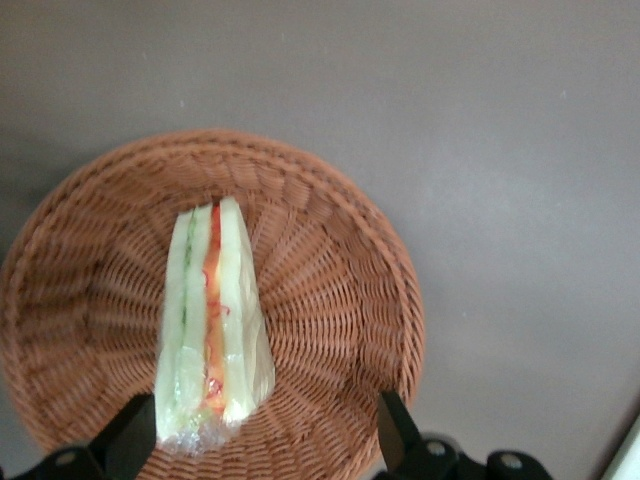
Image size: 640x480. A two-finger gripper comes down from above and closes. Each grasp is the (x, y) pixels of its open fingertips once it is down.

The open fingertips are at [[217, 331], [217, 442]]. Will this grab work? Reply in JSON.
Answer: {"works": false, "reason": "slips"}

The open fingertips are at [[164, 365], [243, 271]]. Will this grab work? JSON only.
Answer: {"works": false, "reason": "slips"}

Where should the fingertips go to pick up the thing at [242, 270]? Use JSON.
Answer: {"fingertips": [[140, 328], [266, 309]]}

